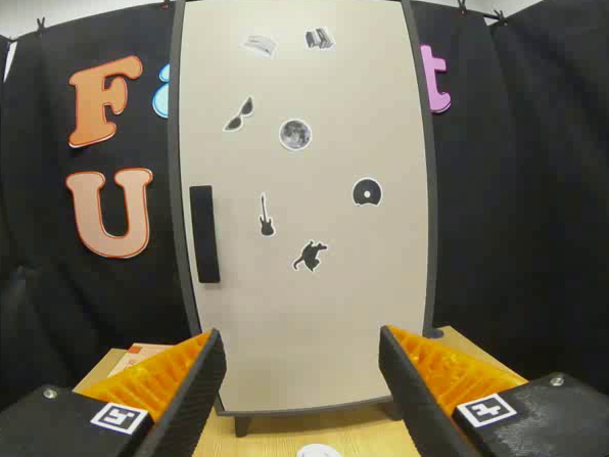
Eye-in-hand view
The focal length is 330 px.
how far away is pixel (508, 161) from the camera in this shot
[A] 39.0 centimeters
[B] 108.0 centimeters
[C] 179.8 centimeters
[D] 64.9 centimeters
B
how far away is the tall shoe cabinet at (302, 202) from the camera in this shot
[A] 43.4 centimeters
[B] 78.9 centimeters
A
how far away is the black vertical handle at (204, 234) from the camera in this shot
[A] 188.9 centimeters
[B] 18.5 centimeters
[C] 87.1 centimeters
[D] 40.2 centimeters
D
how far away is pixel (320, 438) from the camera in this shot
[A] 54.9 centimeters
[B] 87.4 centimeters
A
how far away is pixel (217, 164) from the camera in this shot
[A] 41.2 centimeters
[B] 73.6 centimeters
A
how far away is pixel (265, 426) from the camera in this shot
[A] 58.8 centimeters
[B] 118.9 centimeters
A
